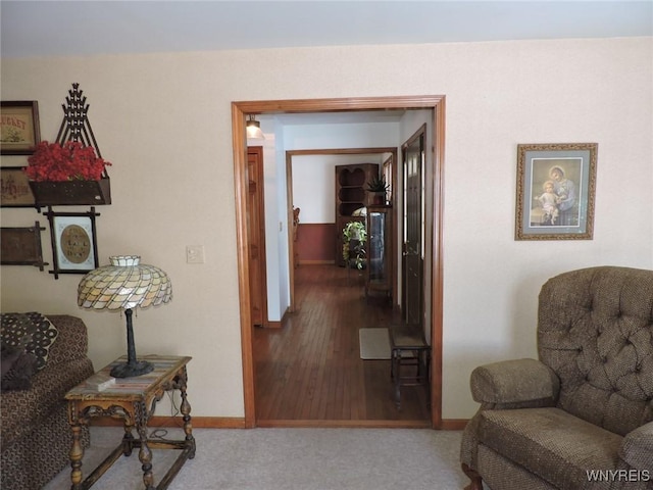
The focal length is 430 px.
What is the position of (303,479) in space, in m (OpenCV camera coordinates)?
(-0.12, 1.25, 2.28)

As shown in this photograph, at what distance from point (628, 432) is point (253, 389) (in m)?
2.04

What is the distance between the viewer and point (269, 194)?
4.92 m

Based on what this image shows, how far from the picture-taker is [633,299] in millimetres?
1961

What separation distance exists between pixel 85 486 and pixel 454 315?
2.21 metres

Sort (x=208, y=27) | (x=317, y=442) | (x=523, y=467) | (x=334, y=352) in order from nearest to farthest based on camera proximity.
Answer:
(x=523, y=467), (x=208, y=27), (x=317, y=442), (x=334, y=352)

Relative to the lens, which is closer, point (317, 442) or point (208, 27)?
point (208, 27)

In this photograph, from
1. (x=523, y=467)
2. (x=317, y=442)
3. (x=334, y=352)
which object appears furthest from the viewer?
(x=334, y=352)

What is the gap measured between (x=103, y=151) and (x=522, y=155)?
256 centimetres

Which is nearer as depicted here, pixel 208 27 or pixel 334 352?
pixel 208 27

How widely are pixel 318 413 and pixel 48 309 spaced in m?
1.94

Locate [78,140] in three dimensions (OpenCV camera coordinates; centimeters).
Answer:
(-155, -65, 266)

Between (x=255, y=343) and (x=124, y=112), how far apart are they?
267 cm

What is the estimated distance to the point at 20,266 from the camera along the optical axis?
110 inches

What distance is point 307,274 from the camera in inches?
329

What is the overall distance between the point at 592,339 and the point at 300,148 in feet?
13.9

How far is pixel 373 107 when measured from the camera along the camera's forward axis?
8.39 ft

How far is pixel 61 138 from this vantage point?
8.77ft

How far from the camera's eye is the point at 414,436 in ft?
8.72

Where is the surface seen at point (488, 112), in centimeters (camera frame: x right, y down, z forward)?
(95, -78, 251)

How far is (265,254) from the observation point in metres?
4.94

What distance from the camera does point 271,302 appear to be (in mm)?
4988

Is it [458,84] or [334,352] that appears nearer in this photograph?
[458,84]
